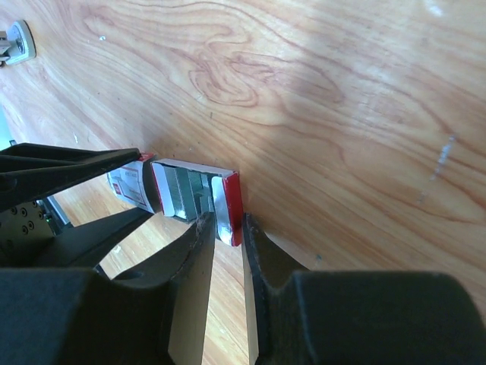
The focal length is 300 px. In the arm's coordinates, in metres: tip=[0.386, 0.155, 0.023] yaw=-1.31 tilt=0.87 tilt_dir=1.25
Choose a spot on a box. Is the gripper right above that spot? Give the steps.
Box: at (191, 189)
Going straight down, the gripper lands at: (228, 219)
Gap right in the picture ~ -0.028 m
Gap up in the picture ~ 0.007 m
Picture right, in the arm's axes = (cos(yaw), sin(yaw)) = (cos(-1.31), sin(-1.31)) = (0.258, -0.966)
Picture up, in the arm's axes = (-sin(yaw), cos(yaw)) = (0.966, 0.258)
Move = gap right * picture right + gap up * picture up = -0.028 * (0.258, -0.966) + 0.007 * (0.966, 0.258) = (0.000, 0.029) m
Target = tip + move = (0.386, 0.155) + (0.000, 0.029) = (0.386, 0.184) m
Length of the move = sqrt(0.000**2 + 0.029**2) = 0.029 m
Lined up (within 0.02 m)? 0.029 >= 0.02, so no
